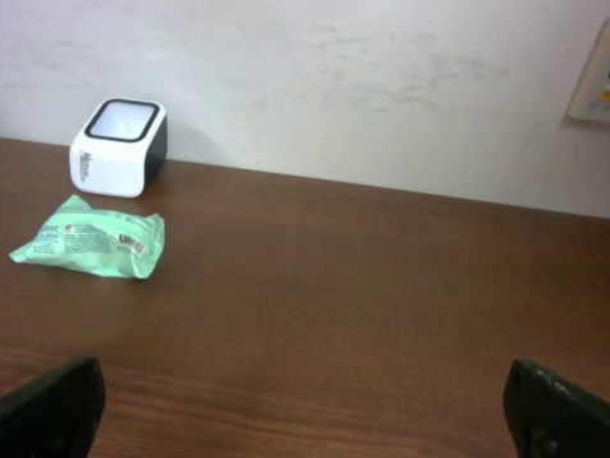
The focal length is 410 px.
will need to grip the green packet @ (101, 242), how wide is it
[A] 0.56 metres [B] 0.26 metres [C] 0.12 metres [D] 0.06 metres
D

Give me the longest visible dimension of the green packet @ (101, 242).
[A] 0.10 metres [B] 0.05 metres
A

